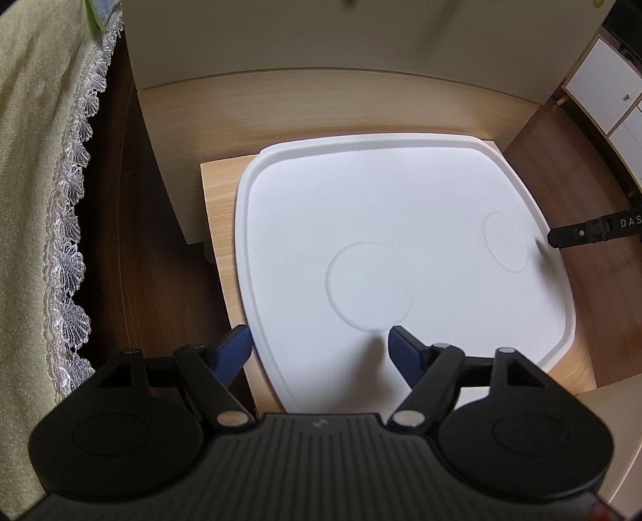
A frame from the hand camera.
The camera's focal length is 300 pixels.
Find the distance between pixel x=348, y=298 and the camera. Close to 18.0 cm.
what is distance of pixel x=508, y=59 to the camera Approximately 17.6 cm.
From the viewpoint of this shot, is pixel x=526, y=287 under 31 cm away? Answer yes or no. yes
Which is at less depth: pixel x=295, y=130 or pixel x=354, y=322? Pixel x=354, y=322 is closer to the camera.
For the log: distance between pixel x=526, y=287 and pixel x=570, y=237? Close to 7.0 cm.
